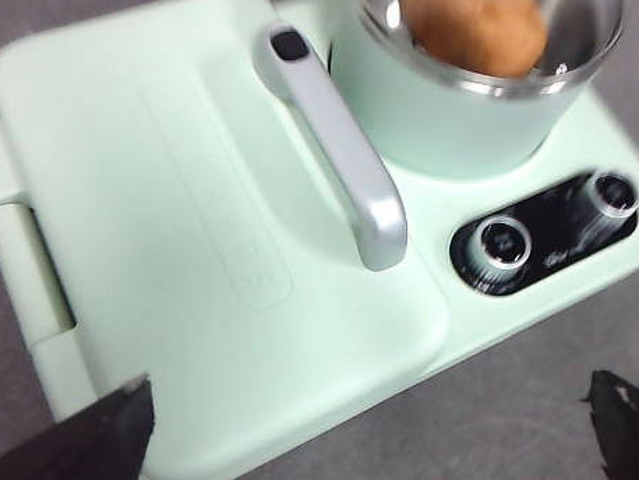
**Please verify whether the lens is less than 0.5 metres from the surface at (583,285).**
yes

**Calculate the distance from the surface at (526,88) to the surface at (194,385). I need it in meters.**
It comes to 0.212 metres.

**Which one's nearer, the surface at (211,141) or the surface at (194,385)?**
The surface at (194,385), I think.

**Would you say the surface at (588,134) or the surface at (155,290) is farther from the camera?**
The surface at (588,134), I'd say.

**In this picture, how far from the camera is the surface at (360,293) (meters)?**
It's 0.312 metres away.

